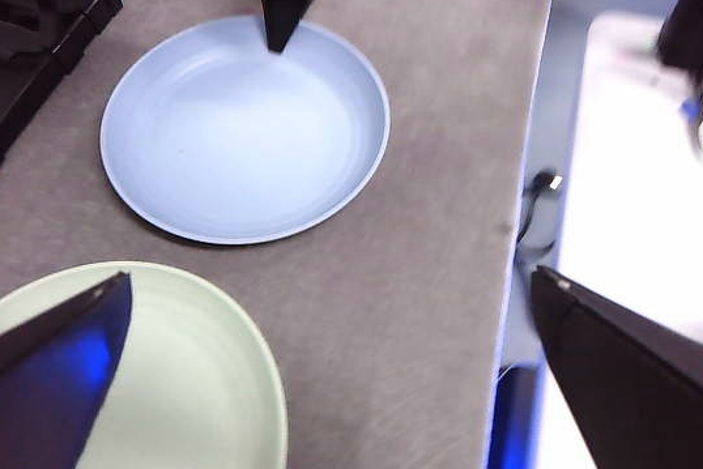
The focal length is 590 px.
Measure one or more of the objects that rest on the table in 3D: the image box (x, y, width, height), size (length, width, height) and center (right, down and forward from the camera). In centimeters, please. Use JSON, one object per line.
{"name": "light blue plate", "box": [101, 17, 290, 227], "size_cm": [19.7, 19.6, 1.9], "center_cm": [-7.6, -8.2, 42.7]}

